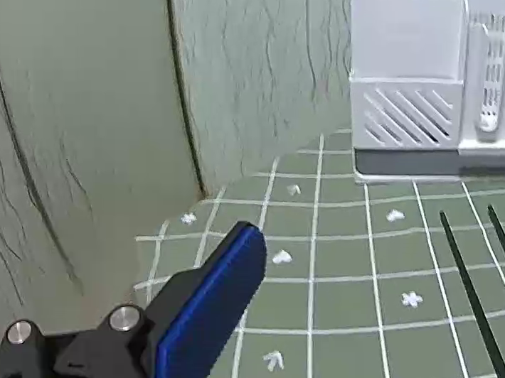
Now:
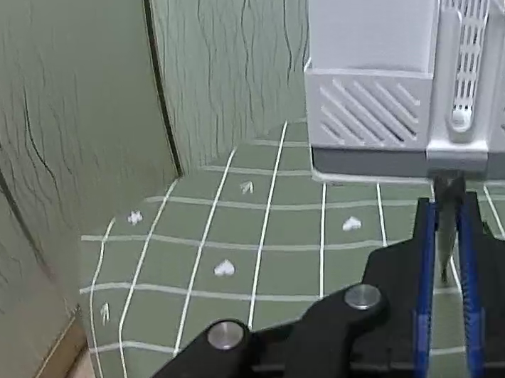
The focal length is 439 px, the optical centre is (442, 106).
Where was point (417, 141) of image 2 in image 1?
[450, 141]
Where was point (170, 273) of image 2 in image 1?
hidden
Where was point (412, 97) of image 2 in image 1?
[445, 102]
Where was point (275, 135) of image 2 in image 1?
[314, 145]
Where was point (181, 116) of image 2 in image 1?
[206, 139]
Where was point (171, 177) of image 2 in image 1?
[195, 199]
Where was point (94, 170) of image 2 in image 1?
[124, 190]
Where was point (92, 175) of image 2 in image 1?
[122, 195]
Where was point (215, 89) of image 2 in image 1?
[241, 113]
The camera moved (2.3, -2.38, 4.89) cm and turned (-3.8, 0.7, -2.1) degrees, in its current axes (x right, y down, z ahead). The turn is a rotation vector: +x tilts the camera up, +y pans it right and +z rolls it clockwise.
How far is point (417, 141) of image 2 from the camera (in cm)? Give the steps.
Same point in image 1: (450, 141)
Lens distortion: small
With the camera's turn undone = (450, 141) rotated by (3.8, -0.7, 2.1) degrees = (444, 112)
Disparity in y = 112 - 141 = -29 px
Pixels from centre = 112 - 106 = 6 px
Depth = (focal length × move down - pixels from centre × move ahead) / disparity = (439 × (-2.38) - 6 × 4.89) / (-29) = (-1044.82 - 29.34) / (-29) = -1074.16 / (-29) = 37.0 cm
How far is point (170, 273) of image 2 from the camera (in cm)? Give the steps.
Same point in image 1: hidden, so can't triangulate
Depth ≈ 26.1 cm
